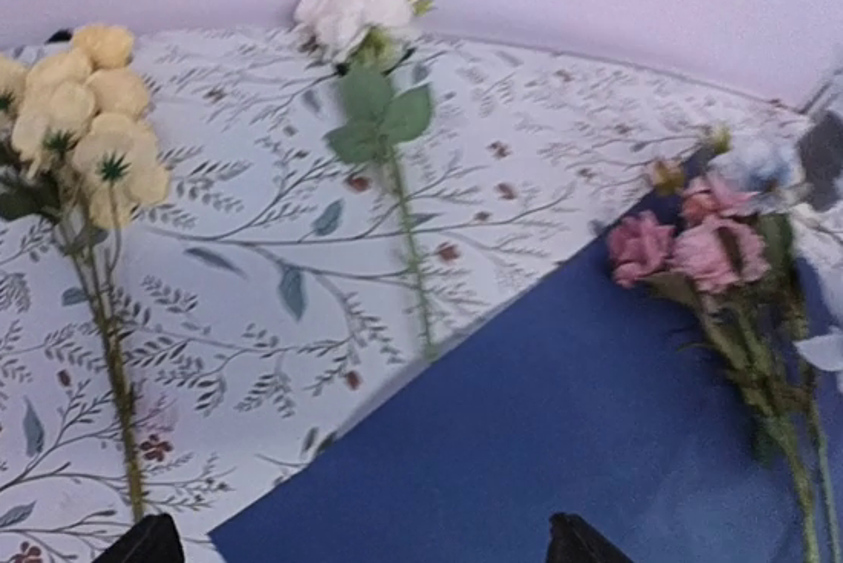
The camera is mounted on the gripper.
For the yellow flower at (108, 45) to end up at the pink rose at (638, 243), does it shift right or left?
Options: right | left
right
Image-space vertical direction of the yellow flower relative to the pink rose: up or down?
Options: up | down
up
